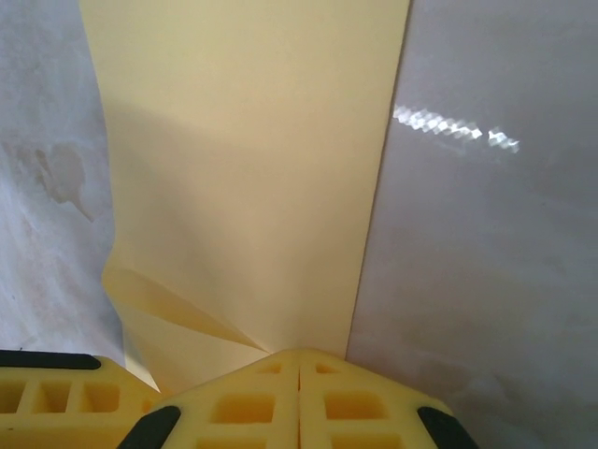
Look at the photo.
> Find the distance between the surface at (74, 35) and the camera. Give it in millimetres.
Approximately 118 millimetres.
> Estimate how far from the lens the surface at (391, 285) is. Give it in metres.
Approximately 0.076 metres.
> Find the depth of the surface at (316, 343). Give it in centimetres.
Approximately 9.1 centimetres.
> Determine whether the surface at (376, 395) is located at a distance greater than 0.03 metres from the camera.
Yes.
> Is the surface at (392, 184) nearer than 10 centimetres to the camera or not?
Yes.
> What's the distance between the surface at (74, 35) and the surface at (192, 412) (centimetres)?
Approximately 12.2 centimetres.
